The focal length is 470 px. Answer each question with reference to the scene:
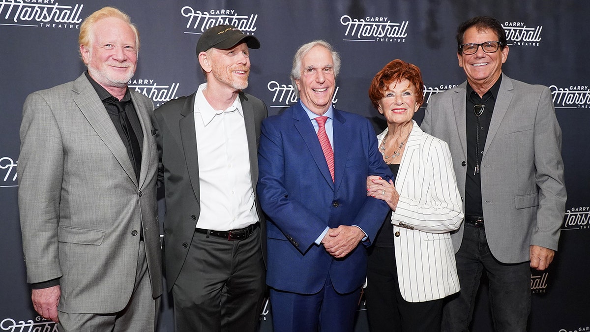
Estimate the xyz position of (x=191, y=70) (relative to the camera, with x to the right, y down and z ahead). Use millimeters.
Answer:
(-729, -669, 3291)

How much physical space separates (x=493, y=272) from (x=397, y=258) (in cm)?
73

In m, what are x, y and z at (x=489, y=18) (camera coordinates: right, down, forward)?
(1.18, -0.89, 2.85)

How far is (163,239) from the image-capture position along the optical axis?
103 inches

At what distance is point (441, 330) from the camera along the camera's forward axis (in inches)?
116

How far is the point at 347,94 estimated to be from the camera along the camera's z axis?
11.8 feet

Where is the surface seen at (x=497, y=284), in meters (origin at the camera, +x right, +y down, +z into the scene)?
(1.21, 0.71, 2.79)

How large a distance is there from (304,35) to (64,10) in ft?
5.30

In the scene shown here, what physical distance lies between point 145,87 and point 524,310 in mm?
2799

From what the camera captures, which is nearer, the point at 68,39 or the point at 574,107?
the point at 68,39

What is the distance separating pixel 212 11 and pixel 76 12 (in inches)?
34.6

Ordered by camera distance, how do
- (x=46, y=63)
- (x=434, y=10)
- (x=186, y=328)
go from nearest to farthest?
(x=186, y=328)
(x=46, y=63)
(x=434, y=10)

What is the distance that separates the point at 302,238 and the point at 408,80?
1.07 metres

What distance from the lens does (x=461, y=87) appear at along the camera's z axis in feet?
9.78

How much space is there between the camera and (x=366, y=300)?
2676 millimetres

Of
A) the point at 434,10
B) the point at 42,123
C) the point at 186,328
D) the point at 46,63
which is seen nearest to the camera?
the point at 42,123

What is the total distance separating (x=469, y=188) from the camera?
282 cm

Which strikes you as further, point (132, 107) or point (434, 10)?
point (434, 10)

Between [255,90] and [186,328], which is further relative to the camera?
[255,90]

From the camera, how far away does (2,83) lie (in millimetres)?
2957

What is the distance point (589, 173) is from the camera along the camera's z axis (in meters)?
4.06

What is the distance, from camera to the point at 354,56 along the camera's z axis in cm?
359

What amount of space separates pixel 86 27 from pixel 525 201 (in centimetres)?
259
